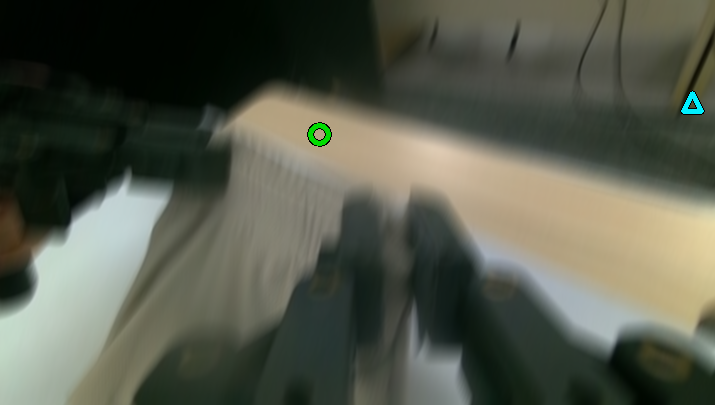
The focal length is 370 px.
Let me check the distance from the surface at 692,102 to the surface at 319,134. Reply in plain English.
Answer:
In the real scene, the surface at 692,102 and the surface at 319,134 are separated by 128.2 cm, point to point.
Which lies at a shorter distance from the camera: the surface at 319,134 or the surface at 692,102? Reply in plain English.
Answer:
Checking the surface at 319,134 against the surface at 692,102, the one with less depth is the surface at 319,134.
